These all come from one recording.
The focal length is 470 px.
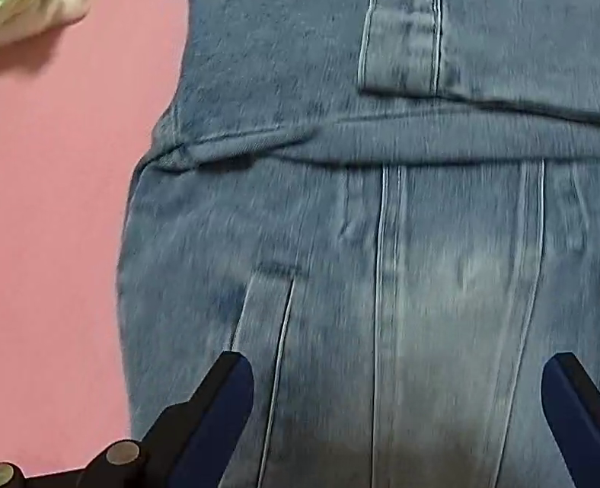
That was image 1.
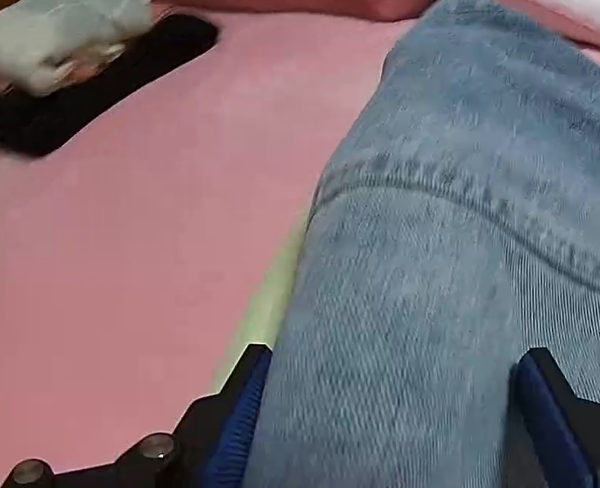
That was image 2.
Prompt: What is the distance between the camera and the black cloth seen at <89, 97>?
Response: around 51.0 centimetres

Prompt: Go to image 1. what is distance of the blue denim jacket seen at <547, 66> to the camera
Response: around 20.8 centimetres

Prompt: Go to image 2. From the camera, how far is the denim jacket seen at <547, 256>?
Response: around 11.2 centimetres

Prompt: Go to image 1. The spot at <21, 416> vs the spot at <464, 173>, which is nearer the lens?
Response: the spot at <464, 173>

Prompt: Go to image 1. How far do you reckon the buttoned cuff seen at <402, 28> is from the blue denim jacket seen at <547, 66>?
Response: around 8.2 centimetres

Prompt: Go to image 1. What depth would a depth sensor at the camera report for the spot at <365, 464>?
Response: around 20.1 centimetres

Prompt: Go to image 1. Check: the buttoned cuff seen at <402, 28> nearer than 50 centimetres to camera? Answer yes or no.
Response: yes

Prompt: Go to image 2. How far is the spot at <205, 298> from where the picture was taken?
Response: around 30.6 centimetres

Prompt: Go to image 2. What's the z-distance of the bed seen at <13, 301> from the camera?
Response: around 32.5 centimetres

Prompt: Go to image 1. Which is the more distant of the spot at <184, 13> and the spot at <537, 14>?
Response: the spot at <184, 13>

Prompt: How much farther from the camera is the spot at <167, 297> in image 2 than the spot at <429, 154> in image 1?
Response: 9.1 centimetres

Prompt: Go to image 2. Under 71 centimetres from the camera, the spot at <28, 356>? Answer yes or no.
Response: yes

